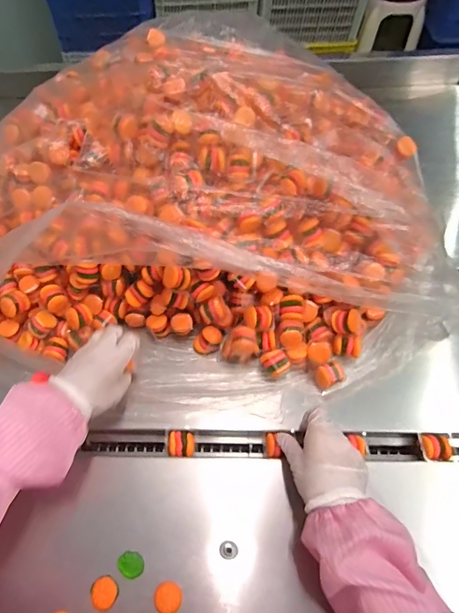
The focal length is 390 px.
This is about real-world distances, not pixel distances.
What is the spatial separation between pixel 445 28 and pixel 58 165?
84.99 inches

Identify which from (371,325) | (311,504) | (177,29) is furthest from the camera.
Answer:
(177,29)

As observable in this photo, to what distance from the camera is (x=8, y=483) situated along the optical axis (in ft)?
1.096

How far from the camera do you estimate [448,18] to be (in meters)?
1.957

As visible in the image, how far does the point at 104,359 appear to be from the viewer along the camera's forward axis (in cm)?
42.9

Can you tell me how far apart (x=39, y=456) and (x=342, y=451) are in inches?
11.93

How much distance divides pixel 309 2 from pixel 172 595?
2.232 metres

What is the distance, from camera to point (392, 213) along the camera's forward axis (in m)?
0.503

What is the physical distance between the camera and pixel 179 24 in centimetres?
64.4

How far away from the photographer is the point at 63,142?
0.514 m

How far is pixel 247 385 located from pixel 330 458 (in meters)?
0.144

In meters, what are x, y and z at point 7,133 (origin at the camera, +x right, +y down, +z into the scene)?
(-0.329, -0.252, 0.563)

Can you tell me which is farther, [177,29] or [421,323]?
[177,29]

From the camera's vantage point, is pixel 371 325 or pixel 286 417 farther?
pixel 371 325

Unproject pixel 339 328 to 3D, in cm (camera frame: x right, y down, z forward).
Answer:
(13.9, 3.1, 52.5)

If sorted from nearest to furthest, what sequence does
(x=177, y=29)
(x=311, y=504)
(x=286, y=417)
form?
(x=311, y=504)
(x=286, y=417)
(x=177, y=29)

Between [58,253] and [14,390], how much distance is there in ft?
0.651

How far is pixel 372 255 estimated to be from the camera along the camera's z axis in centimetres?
54.0

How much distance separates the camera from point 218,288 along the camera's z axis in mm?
537

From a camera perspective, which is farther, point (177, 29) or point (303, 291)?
point (177, 29)

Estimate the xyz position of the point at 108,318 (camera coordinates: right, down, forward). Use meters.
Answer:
(-0.172, 0.019, 0.536)

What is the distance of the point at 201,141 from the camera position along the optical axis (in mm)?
507

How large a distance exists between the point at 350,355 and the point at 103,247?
0.351 meters
